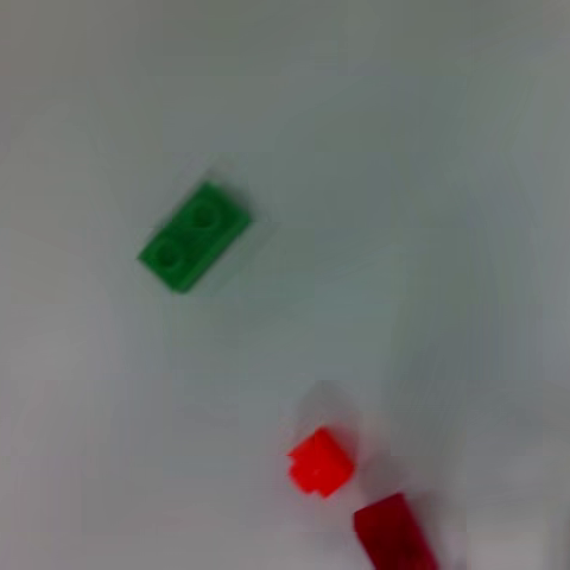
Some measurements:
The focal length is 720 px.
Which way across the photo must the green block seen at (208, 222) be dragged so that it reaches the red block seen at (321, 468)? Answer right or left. Right.
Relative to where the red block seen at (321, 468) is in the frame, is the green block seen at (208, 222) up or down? Up.
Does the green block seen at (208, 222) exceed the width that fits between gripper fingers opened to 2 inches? No.
